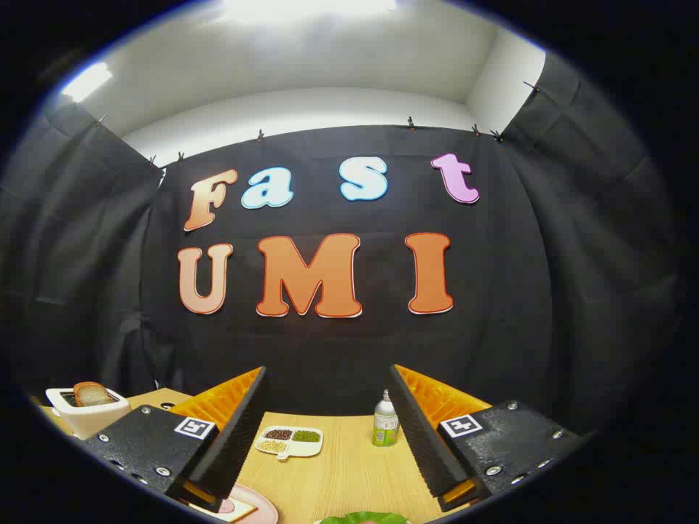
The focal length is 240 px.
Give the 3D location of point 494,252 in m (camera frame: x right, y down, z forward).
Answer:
(0.570, -0.047, 0.815)

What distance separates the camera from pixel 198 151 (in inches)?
46.50

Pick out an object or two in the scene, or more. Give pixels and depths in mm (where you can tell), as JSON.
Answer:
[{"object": "bread slice", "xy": [226, 512]}, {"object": "leafy greens", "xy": [365, 518]}, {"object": "small green-labelled bottle", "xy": [384, 421], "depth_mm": 398}, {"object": "pink plate", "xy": [263, 505]}, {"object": "wooden table", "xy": [354, 466]}, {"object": "white divided dish", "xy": [290, 441], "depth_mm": 399}]

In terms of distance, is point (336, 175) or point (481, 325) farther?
point (336, 175)

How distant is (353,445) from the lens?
0.403 m

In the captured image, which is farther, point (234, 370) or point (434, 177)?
point (434, 177)

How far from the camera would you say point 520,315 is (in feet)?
2.390

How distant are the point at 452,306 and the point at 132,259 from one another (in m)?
1.479

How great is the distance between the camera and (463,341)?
0.722 m

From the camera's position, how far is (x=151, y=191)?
102.3 centimetres

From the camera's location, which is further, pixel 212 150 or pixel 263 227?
pixel 212 150

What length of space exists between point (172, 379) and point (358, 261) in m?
1.080

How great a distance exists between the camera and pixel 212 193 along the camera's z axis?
3.239 ft

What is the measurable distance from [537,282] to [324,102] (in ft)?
5.668

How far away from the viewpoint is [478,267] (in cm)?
80.0

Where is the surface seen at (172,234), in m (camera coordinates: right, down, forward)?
(-0.867, -0.168, 0.943)

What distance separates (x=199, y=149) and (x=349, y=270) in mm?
1378

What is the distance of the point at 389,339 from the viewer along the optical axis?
28.99 inches
